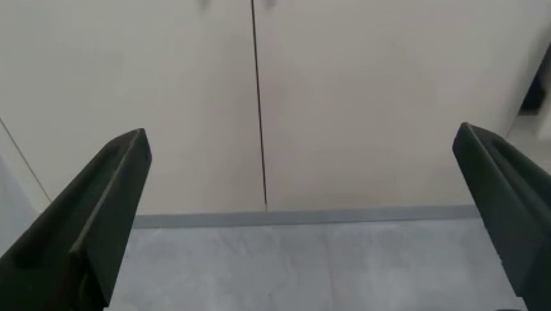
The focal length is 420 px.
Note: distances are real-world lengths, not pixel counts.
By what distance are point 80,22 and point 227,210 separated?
1.335 feet

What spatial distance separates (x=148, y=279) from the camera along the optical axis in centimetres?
79.2

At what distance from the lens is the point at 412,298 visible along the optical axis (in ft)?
2.50

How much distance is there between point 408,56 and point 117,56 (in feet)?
1.30

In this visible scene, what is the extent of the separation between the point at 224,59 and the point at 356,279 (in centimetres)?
49.0

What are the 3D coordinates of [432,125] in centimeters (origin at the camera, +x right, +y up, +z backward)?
(24.7, 4.8, -65.1)

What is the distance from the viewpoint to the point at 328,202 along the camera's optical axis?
77.3 centimetres

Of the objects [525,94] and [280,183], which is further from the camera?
[280,183]

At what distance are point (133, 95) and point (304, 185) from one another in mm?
327

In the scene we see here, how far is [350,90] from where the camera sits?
0.60 meters

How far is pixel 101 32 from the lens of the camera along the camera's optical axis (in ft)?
1.74

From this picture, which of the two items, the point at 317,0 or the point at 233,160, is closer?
the point at 317,0

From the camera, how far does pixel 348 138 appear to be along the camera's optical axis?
0.67 m

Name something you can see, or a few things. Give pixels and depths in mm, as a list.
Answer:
- grey floor (288, 281): 788 mm

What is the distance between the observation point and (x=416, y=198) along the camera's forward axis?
76.9 cm

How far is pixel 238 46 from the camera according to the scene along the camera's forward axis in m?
0.55

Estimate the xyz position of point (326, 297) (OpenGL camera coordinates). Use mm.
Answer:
(93, -266, -767)
